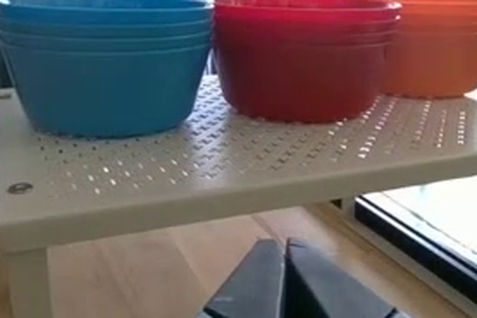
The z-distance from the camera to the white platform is 25.4 cm.
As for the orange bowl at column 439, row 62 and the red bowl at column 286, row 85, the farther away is the orange bowl.
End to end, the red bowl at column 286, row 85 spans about 9.3 cm.
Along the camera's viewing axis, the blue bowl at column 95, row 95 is 25.8 cm out.
